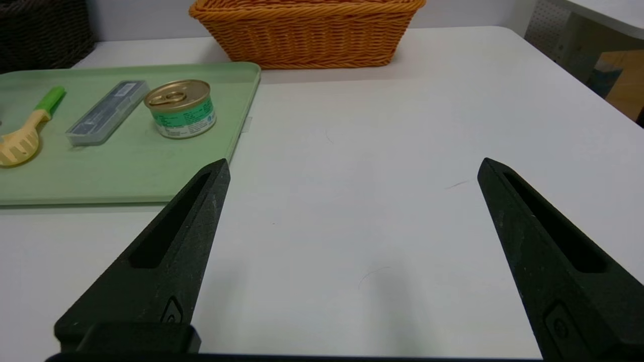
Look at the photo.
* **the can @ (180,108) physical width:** 58 millimeters
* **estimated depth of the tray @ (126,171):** 300 millimeters
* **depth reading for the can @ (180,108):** 312 millimeters
